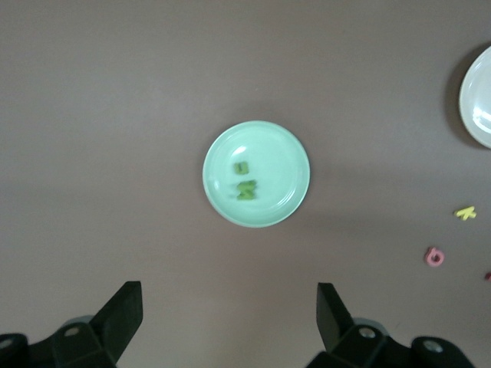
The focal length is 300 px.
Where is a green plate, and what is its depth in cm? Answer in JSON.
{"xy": [256, 169], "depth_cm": 57.8}
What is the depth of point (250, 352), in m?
0.647
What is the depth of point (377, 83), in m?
0.553
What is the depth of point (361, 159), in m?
0.576
